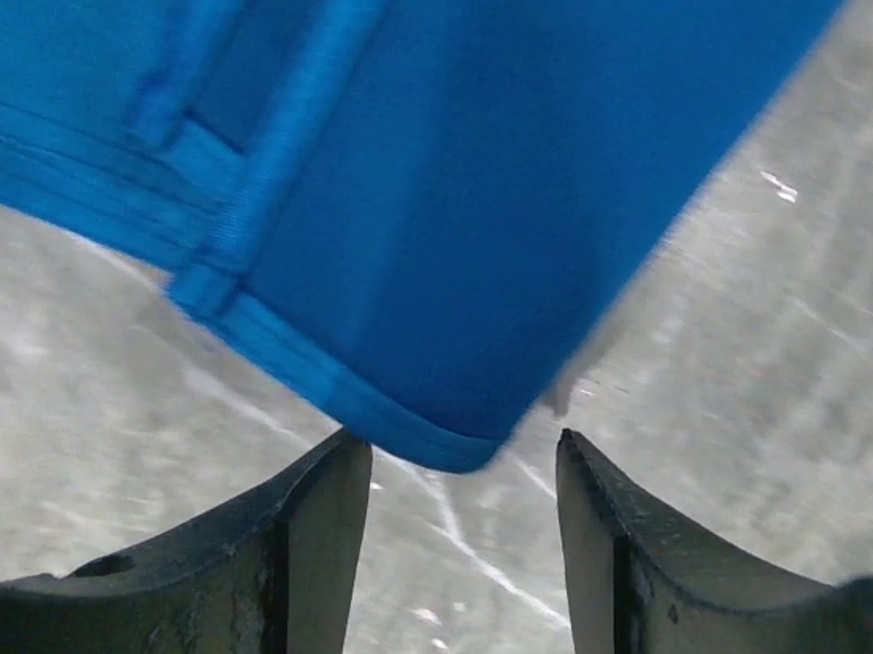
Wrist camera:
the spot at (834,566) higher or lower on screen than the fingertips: Lower.
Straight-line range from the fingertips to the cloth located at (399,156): 2.5 inches.
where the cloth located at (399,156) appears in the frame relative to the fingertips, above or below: Above.
